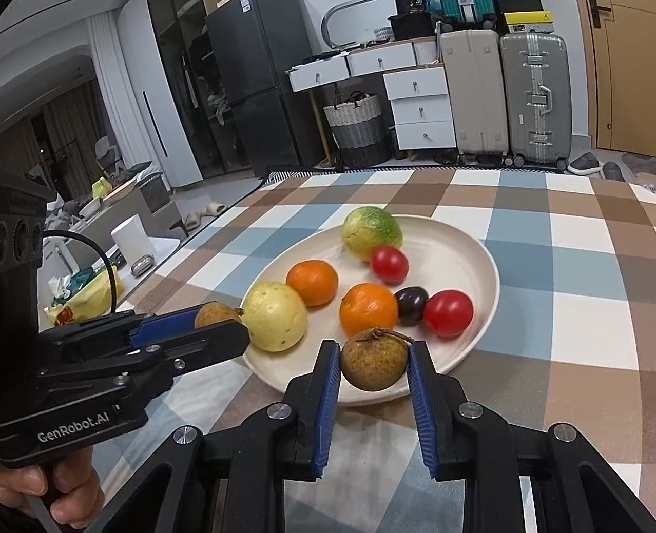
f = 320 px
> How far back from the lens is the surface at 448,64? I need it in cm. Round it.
127 cm
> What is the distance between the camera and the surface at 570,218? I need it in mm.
251 mm
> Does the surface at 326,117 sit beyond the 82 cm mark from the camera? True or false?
true
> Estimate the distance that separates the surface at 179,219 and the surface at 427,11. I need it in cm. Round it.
189 cm
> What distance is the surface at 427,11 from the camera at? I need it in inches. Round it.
48 in
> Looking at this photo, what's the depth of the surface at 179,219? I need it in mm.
1837 mm
